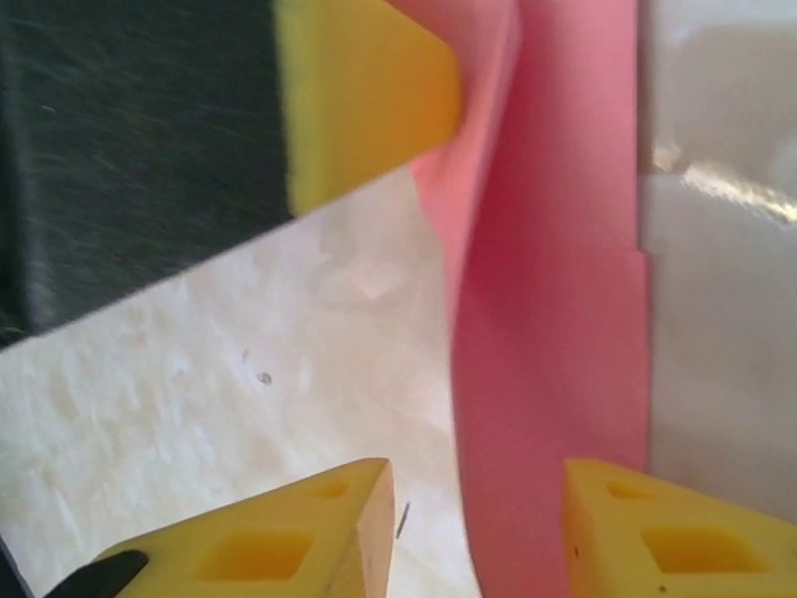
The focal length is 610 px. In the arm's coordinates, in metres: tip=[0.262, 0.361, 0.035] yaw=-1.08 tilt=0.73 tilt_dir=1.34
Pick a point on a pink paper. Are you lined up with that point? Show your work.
Pink paper: pixel (528, 195)
Going straight down, the gripper lands at: (553, 445)
Error right in the picture ≈ -0.004 m
Error up in the picture ≈ 0.046 m
Picture right, in the arm's axes = (cos(yaw), sin(yaw)) = (cos(-1.08), sin(-1.08)) = (0.471, -0.882)
Picture up, in the arm's axes = (-sin(yaw), cos(yaw)) = (0.882, 0.471)
Move = error right × picture right + error up × picture up = -0.004 × (0.471, -0.882) + 0.046 × (0.882, 0.471) = (0.039, 0.025) m
New position = tip + move = (0.262, 0.361) + (0.039, 0.025) = (0.301, 0.386) m
Distance to move = √(0.039² + 0.025²) = 0.046 m
Lined up (within 0.02 m)? 0.046 ≥ 0.02, so no
